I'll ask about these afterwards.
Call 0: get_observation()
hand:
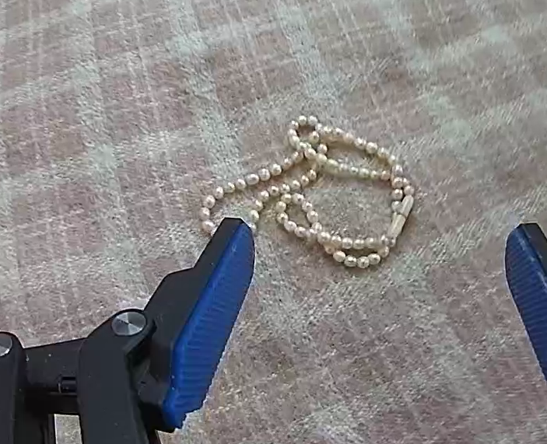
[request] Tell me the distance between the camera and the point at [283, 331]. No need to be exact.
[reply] 16 cm
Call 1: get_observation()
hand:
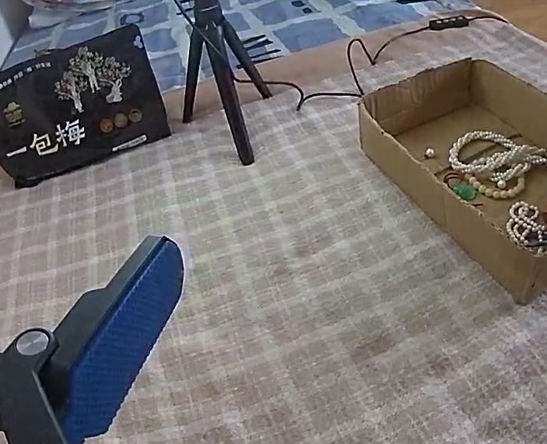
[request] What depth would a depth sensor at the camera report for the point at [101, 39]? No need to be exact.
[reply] 50 cm
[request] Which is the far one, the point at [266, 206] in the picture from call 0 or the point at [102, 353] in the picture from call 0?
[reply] the point at [266, 206] in the picture from call 0
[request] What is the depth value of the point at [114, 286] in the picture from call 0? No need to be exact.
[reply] 17 cm
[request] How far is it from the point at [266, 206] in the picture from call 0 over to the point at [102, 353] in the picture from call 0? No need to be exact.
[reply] 10 cm
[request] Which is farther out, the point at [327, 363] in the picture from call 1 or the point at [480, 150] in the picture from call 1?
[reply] the point at [480, 150] in the picture from call 1
